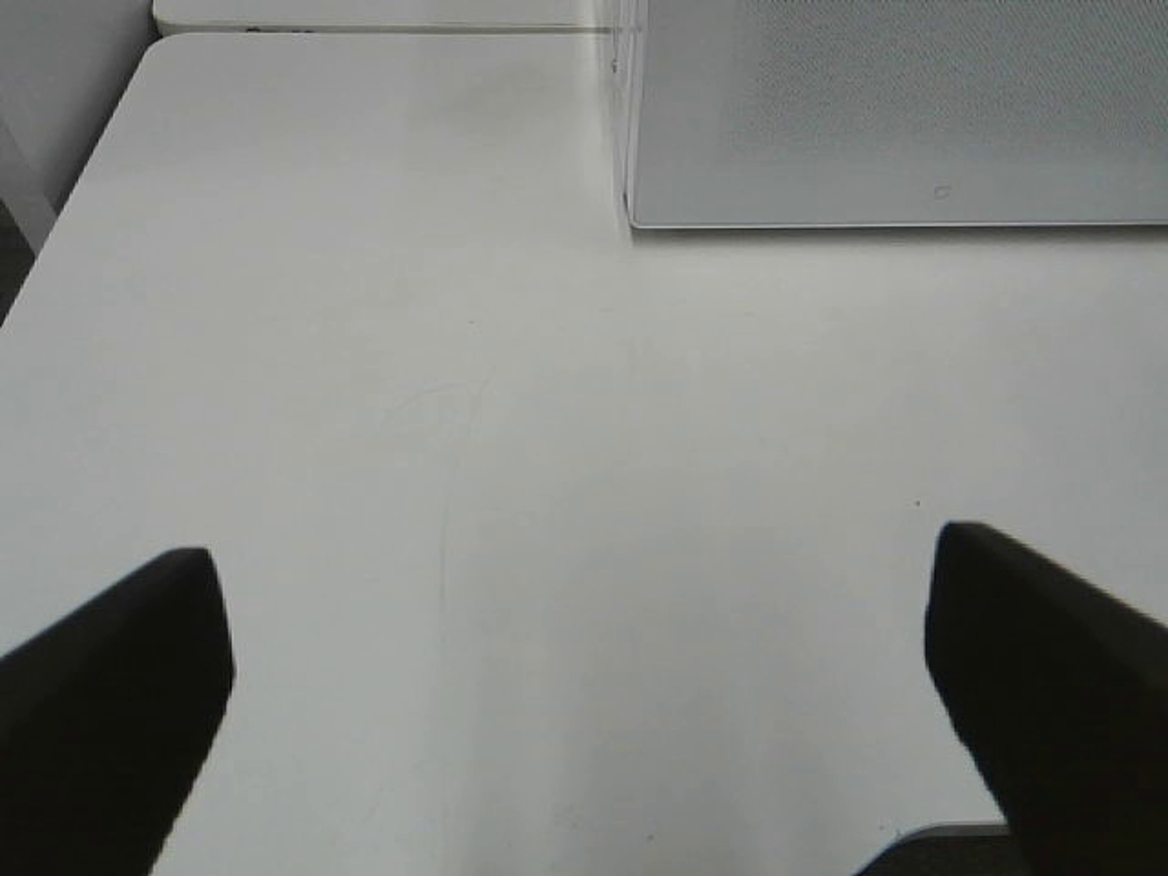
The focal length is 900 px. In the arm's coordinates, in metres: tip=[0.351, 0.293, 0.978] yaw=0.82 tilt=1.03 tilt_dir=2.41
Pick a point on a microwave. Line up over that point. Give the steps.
Microwave: at (772, 114)
Spot straight below the gripper: below the image
Offset right in the image ≈ 0.100 m
Offset up in the image ≈ 0.361 m
Image right, in the arm's axes = (cos(yaw), sin(yaw)) = (cos(0.82), sin(0.82)) = (0.682, 0.731)
Image up, in the arm's axes = (-sin(yaw), cos(yaw)) = (-0.731, 0.682)
Move = offset right × image right + offset up × image up = 0.100 × (0.682, 0.731) + 0.361 × (-0.731, 0.682) = (-0.196, 0.319) m
Goal = tip + move = (0.351, 0.293) + (-0.196, 0.319) = (0.155, 0.612) m
Length of the move = √((-0.196)² + 0.319²) = 0.374 m
Lined up already (within 0.02 m)? 0.374 ≥ 0.02, so no
